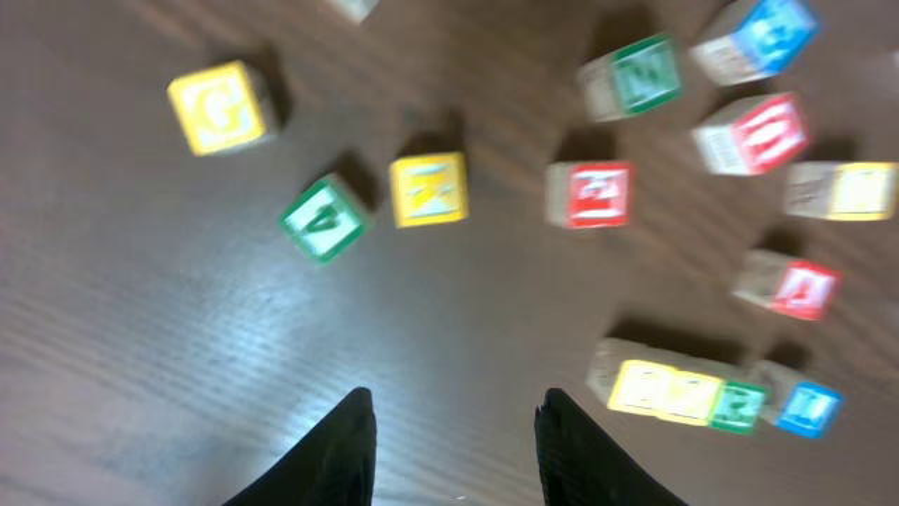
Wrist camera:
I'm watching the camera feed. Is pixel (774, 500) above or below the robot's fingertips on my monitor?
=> Below
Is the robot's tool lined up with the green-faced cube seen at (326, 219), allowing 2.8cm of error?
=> No
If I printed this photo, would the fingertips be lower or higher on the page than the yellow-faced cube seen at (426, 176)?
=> Lower
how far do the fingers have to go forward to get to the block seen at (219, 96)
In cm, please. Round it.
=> ~13cm
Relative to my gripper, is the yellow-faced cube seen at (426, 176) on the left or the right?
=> Left
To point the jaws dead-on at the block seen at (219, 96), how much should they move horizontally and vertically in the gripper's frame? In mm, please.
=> Left 96mm, then up 48mm
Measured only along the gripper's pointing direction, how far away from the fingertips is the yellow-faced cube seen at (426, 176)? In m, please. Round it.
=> ~0.13m
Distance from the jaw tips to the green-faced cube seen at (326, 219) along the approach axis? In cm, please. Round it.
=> ~12cm
